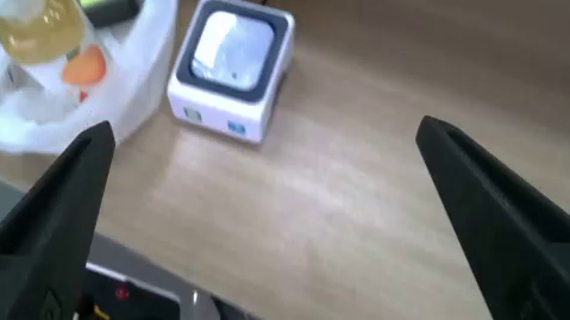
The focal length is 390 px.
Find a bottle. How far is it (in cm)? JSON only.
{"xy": [45, 32], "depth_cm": 27.9}
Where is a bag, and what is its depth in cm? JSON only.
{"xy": [29, 121], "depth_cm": 32.9}
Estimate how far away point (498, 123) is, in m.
0.40
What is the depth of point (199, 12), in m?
0.38
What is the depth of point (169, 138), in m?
0.41
